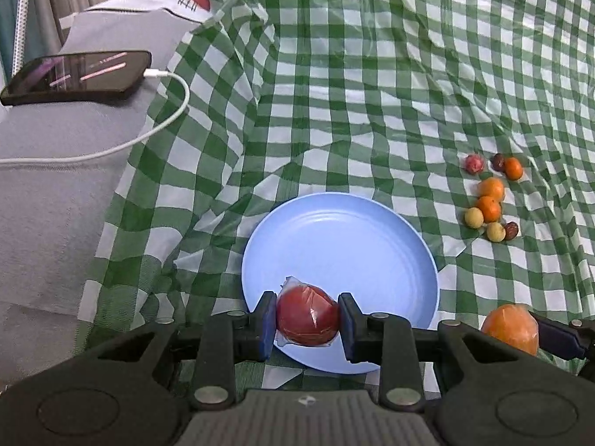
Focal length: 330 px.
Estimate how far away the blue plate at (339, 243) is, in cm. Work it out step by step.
Real span ≈ 19.7 cm
Opposite edges: (246, 246), (435, 265)
Span in pixels = √((435 - 246)² + (265 - 246)²) = 190 px
Depth = focal length · real span / span in pixels = 330 · 19.7 / 190 = 34.2 cm
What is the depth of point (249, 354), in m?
0.10
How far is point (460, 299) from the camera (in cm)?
33.4
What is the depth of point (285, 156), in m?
0.43
